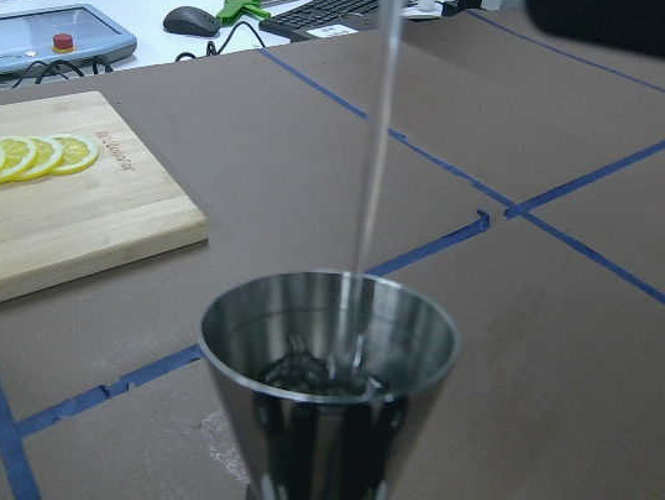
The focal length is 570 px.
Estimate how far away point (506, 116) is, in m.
0.614
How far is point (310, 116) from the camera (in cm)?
58.1
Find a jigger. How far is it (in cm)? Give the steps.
Pixel: (309, 444)
Endpoints: (216, 385), (440, 385)
Size in pixels = 440 - 216 = 224 px
Real size ≈ 3.9 cm
Distance = focal length × real size / size in pixels = 570 × 3.9 / 224 = 9.9 cm
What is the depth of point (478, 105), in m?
0.634
